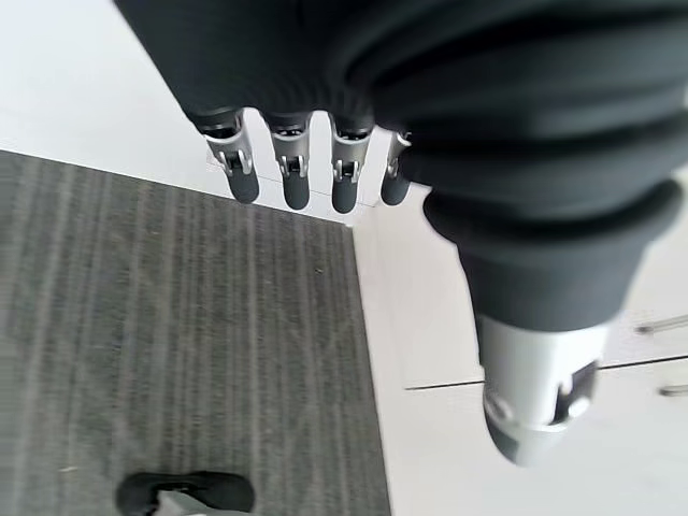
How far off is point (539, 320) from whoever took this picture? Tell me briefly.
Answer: Estimated at 2.4 inches.
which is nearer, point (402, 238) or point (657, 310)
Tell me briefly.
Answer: Point (657, 310), it seems.
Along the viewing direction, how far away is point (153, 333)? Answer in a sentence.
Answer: The camera is 21.6 inches from point (153, 333).
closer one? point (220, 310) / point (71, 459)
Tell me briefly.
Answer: Closer: point (71, 459)
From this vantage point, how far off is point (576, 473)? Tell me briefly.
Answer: Depth: 15.4 inches.
